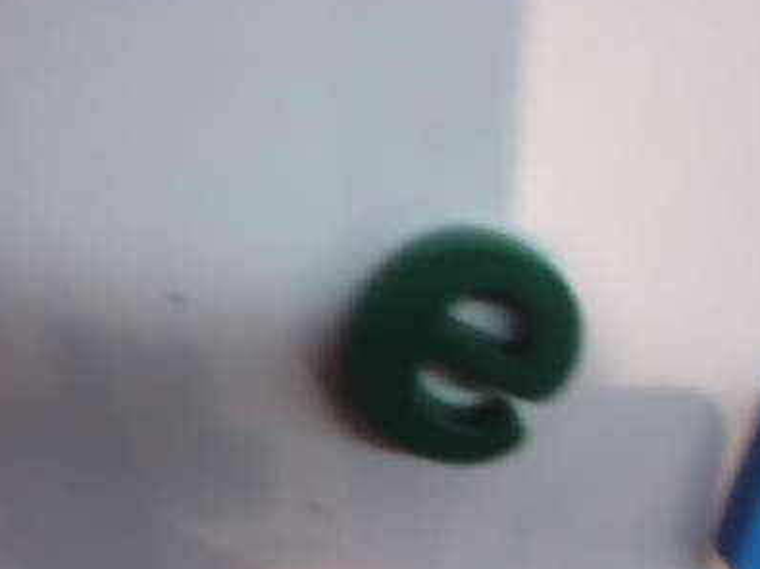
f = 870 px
Can I get the width of the dark green rounded letter? Tell me briefly.
=> The estimated width of the dark green rounded letter is 1.9 centimetres.
how far away is the dark green rounded letter from the camera in this shot
Tell me briefly.
=> From the viewpoint of this photo, the dark green rounded letter is 7.8 centimetres away.
